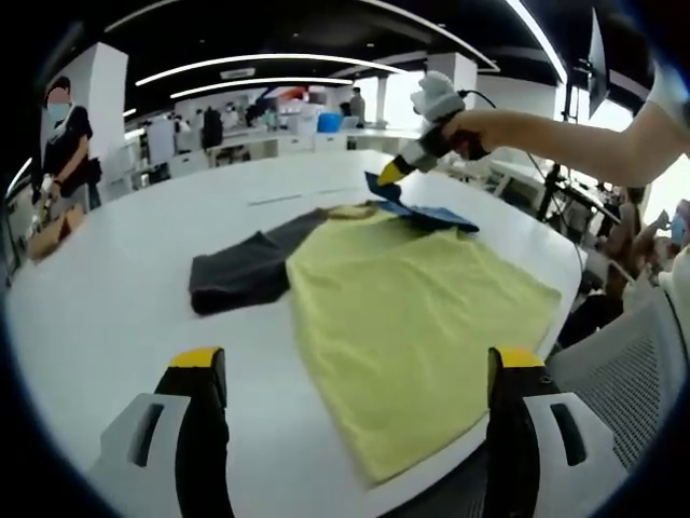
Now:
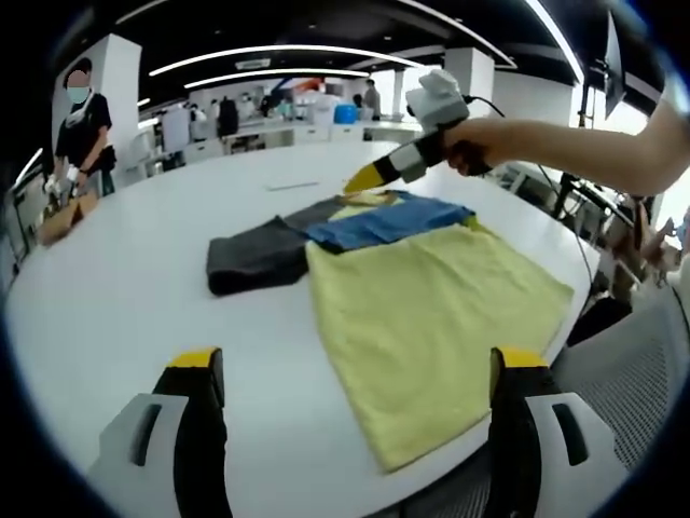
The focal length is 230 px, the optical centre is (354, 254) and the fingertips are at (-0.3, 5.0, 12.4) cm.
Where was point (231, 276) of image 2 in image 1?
[214, 295]
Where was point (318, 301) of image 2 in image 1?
[299, 318]
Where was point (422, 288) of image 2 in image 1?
[403, 301]
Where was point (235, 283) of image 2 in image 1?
[218, 301]
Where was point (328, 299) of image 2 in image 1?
[309, 315]
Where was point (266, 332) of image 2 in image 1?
[249, 351]
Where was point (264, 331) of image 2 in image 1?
[247, 350]
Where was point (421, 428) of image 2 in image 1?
[405, 442]
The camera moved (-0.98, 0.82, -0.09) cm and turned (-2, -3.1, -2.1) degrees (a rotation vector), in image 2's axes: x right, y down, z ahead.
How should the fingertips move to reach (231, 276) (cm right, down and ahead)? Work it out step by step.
In image 1: (214, 295)
Lens distortion: too large to triangulate
Depth by eye: about 24.0 cm
Right of the camera: about -14.4 cm
Down from the camera: about 2.6 cm
Offset = (right, down, depth) - fingertips = (-14.4, 2.6, 24.0) - (-0.3, 5.0, 12.4) = (-14.1, -2.4, 11.6) cm
Is that point where the fingertips would close? no
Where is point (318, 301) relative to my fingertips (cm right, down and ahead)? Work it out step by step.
In image 1: (299, 318)
Lens distortion: small
Without the rotation = (299, 318) rotated by (2, 3.1, 2.1) degrees = (310, 307)
Disparity in x = 310 - 318 = -8 px, too small to triangulate
Depth by eye: about 23.6 cm
Right of the camera = (x - centre x) * depth / focal length = (318 - 354) * 23.6 / 230 = -3.7 cm
Down from the camera = (y - centre y) * depth / focal length = (301 - 254) * 23.6 / 230 = 4.8 cm
Offset = (right, down, depth) - fingertips = (-3.7, 4.8, 23.6) - (-0.3, 5.0, 12.4) = (-3.4, -0.2, 11.2) cm
Is that point where the fingertips would close? no
